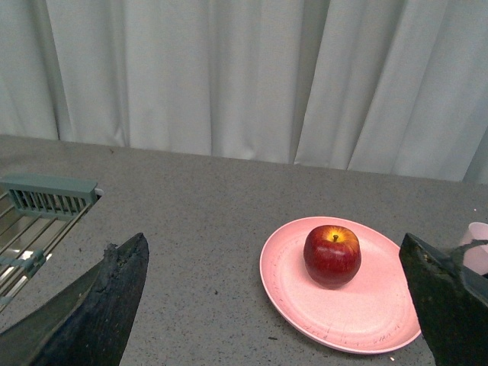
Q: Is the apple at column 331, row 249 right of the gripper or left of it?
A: Right
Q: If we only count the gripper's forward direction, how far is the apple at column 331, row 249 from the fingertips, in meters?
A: 0.221 meters
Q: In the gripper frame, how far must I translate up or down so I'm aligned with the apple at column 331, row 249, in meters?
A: 0.199 meters down
